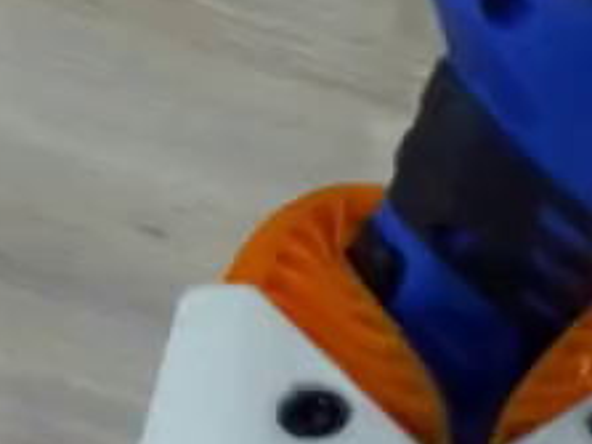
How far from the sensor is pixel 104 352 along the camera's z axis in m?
0.414

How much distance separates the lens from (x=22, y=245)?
1.353 feet

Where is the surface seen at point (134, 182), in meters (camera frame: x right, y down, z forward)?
(-0.063, -0.016, 0.399)

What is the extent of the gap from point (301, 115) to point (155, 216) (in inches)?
2.83

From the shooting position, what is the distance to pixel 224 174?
1.283ft

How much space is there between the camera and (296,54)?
0.377 meters

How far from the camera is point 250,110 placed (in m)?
0.384

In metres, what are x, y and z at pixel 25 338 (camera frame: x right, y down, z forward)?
(-0.108, 0.047, 0.420)

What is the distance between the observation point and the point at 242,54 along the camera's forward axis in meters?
0.380

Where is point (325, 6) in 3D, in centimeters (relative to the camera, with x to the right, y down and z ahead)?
(1.1, -8.3, 37.1)

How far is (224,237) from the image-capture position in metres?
0.396

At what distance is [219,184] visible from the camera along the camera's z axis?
1.287ft

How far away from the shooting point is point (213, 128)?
15.29 inches

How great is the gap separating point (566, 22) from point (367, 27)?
21.5 centimetres

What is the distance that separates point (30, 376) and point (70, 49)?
13.5 centimetres
